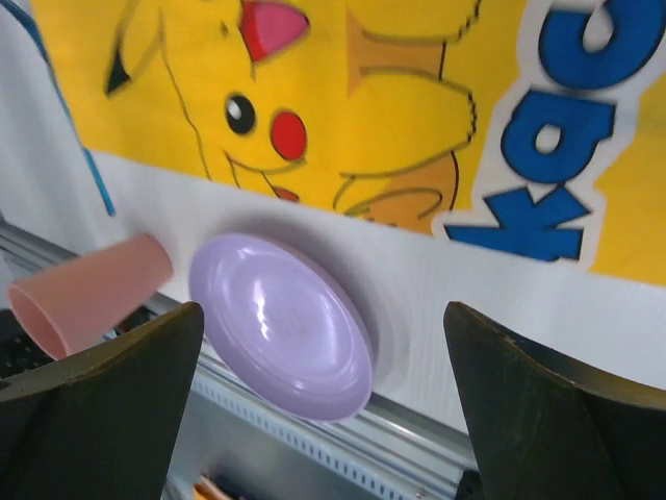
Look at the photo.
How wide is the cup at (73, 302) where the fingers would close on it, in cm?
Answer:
7.5 centimeters
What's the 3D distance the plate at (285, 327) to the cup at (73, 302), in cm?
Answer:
18.5 centimeters
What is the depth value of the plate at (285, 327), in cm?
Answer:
38.4 centimeters
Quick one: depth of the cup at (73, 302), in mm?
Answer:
349 millimeters
